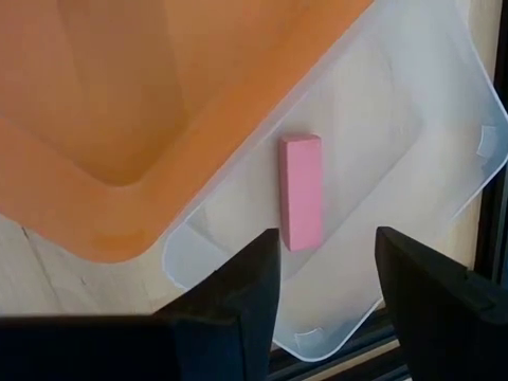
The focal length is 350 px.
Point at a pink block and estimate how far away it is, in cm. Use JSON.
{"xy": [301, 191], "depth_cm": 22.3}
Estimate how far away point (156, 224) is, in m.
0.150
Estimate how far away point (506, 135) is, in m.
0.204
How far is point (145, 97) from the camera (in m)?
0.186
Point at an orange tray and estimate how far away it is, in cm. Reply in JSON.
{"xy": [113, 95], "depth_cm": 18.0}
